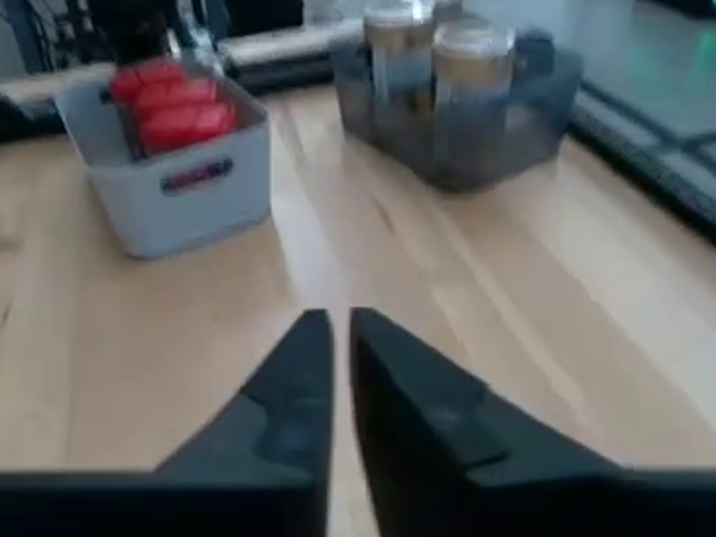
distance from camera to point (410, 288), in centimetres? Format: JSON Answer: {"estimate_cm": 43.1}
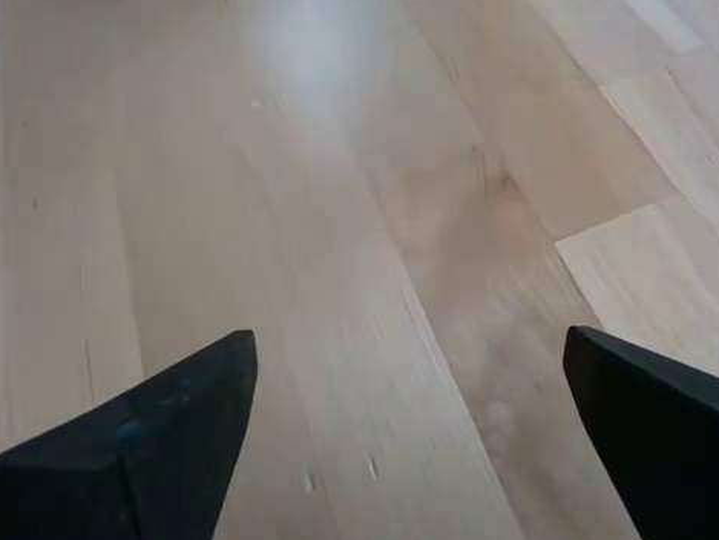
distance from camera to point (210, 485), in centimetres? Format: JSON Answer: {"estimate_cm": 8.4}
